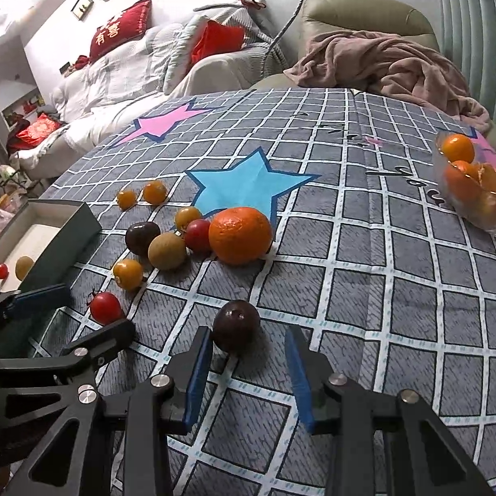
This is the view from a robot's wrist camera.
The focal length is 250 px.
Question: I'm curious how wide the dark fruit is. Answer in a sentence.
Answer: The estimated width of the dark fruit is 22 millimetres.

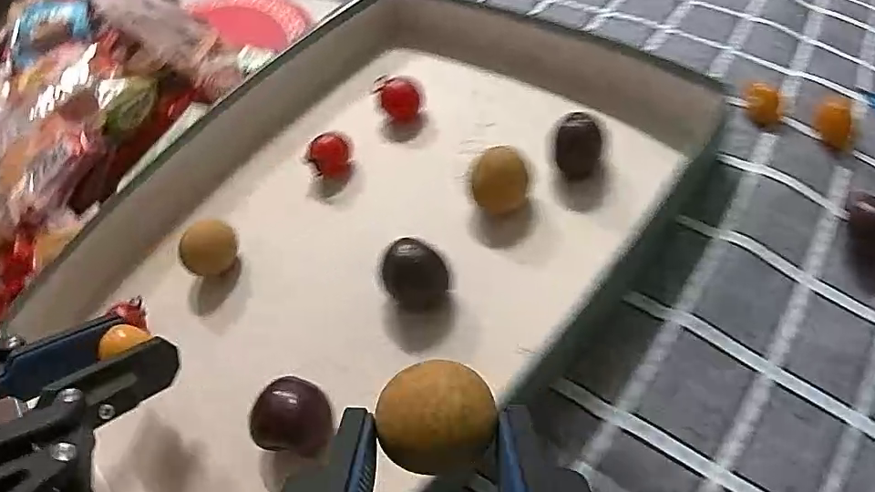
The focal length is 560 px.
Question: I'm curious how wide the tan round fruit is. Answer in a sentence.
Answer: The estimated width of the tan round fruit is 26 millimetres.

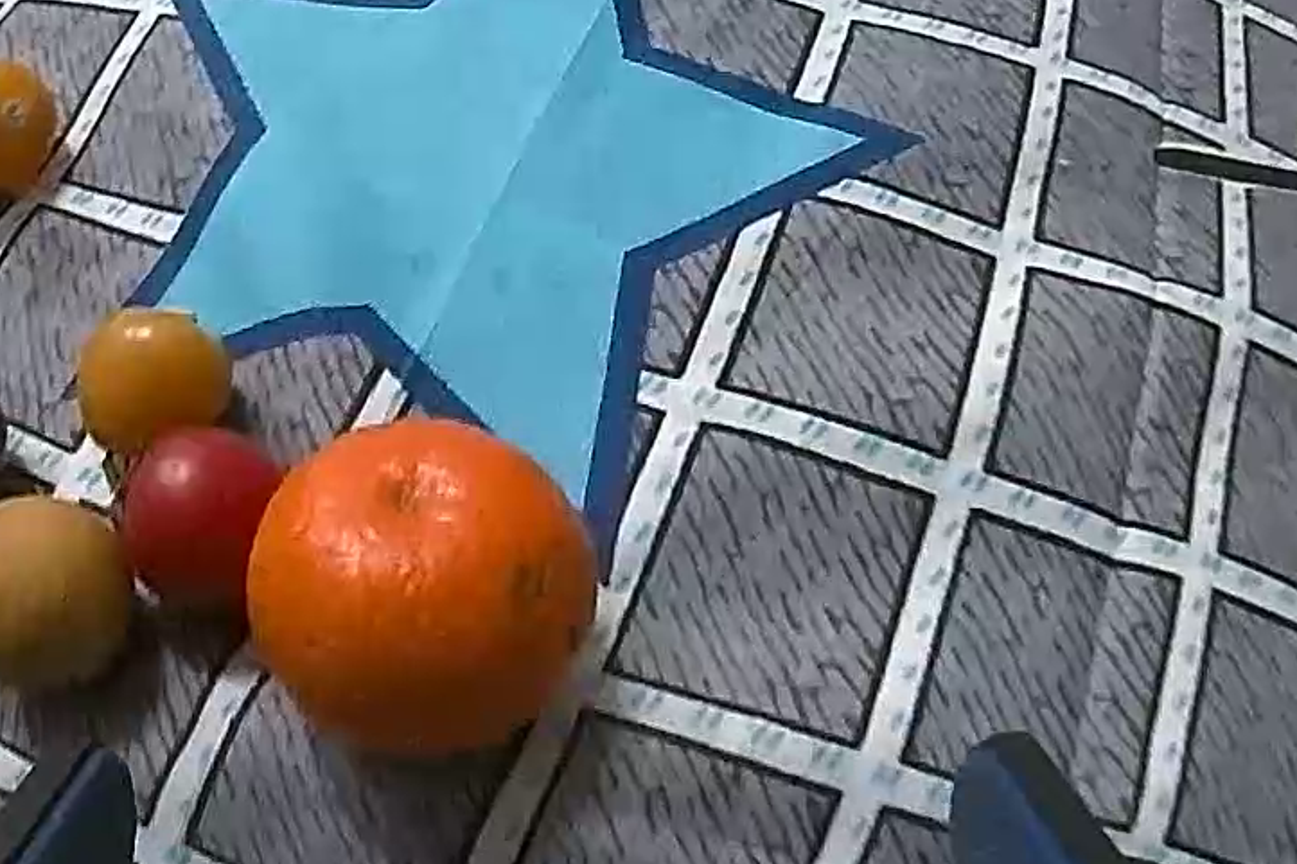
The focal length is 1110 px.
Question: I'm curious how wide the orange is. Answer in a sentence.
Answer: The estimated width of the orange is 38 millimetres.

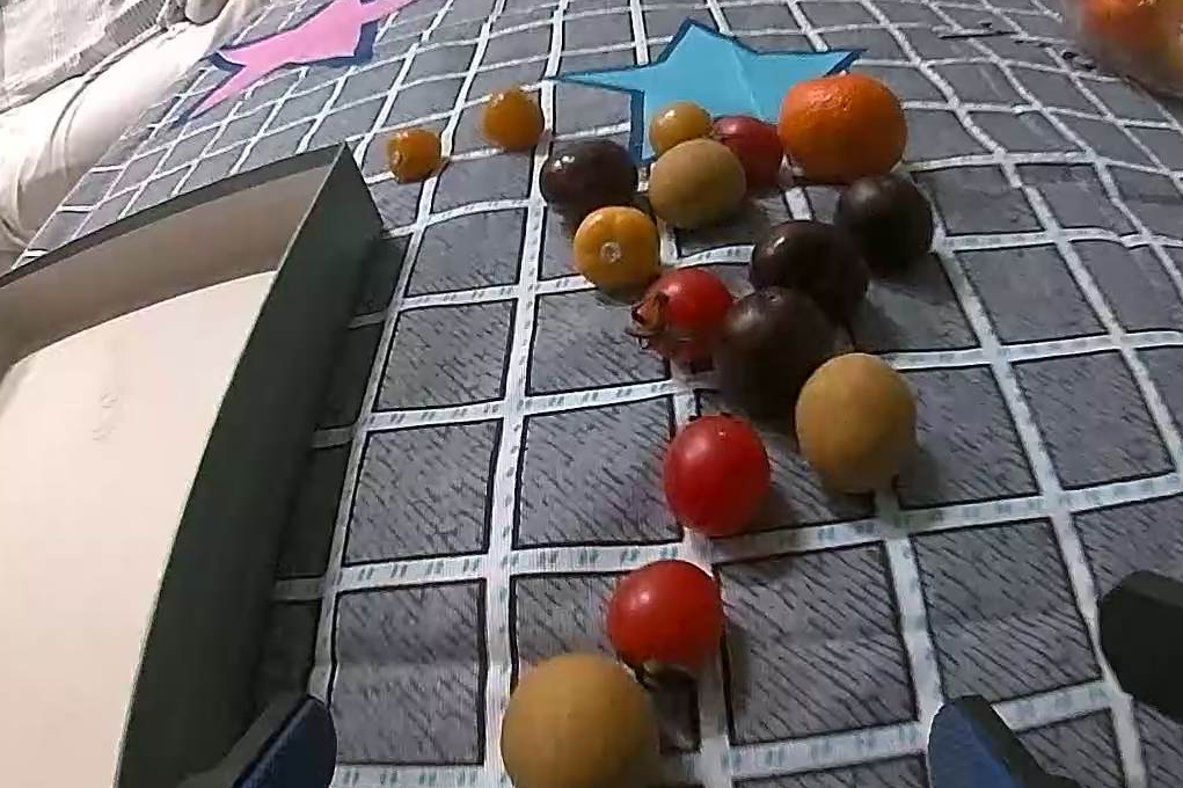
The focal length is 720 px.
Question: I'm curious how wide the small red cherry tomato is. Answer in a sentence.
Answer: The estimated width of the small red cherry tomato is 21 millimetres.

